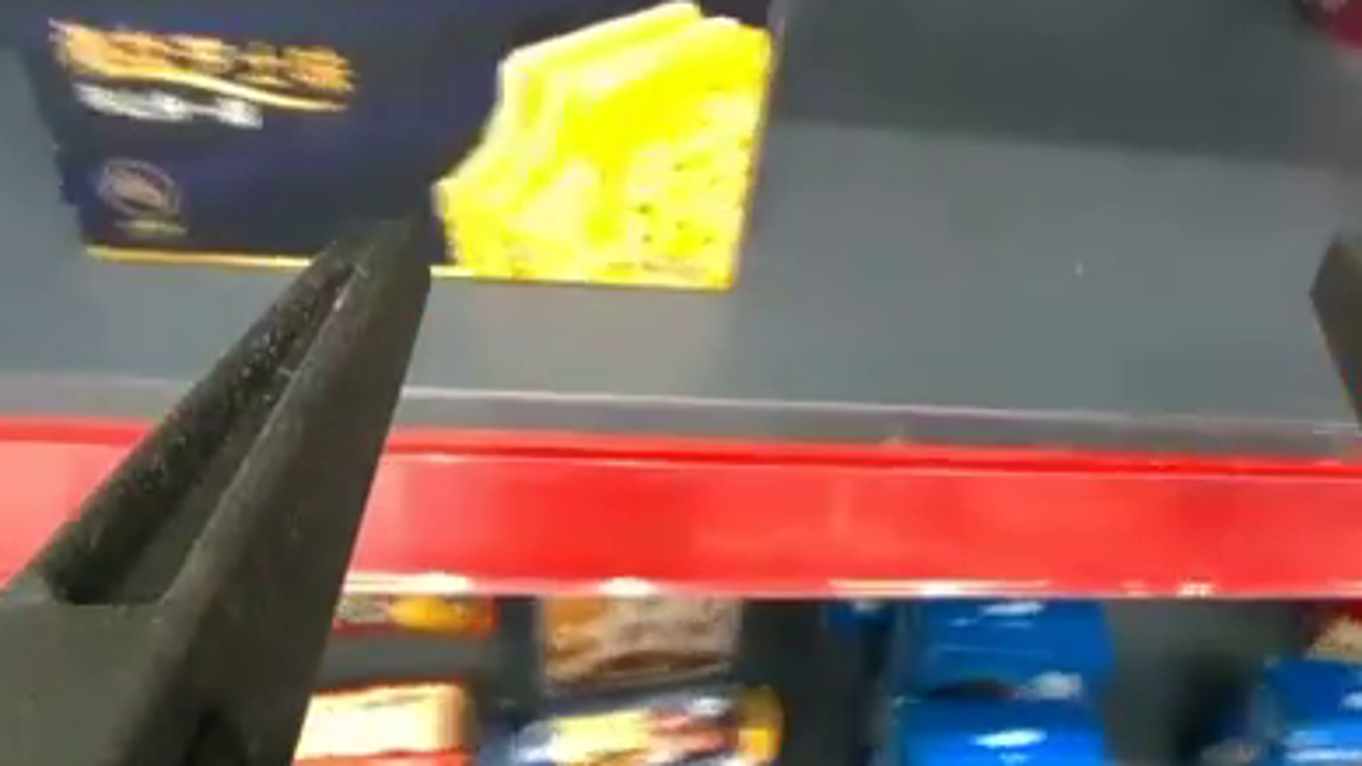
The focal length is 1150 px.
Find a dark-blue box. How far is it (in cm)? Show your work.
Position in the image: (414, 50)
Opposite edges: (3, 2), (764, 101)
Span in the image = √((764 − 3)² + (101 − 2)²) = 767 px
Actual span ≈ 16.0 cm
Distance = focal length × actual span / span in the image = 1150 × 16.0 / 767 = 24.0 cm
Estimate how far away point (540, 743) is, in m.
0.477
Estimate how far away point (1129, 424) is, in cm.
29.9
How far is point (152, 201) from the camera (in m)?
0.269
